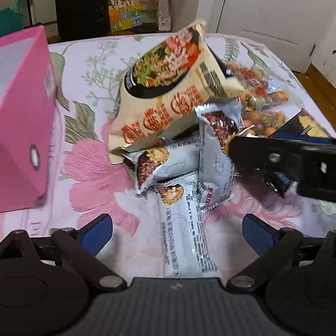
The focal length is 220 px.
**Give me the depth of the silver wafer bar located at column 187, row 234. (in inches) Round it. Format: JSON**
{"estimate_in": 7}

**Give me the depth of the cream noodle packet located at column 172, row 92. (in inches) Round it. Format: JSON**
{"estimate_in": 8}

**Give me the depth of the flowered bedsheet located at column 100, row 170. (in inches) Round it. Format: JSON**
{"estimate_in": 9}

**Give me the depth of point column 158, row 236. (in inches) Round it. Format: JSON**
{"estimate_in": 8}

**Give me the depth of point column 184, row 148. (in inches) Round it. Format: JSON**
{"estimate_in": 8}

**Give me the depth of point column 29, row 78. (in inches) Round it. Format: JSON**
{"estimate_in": 7}

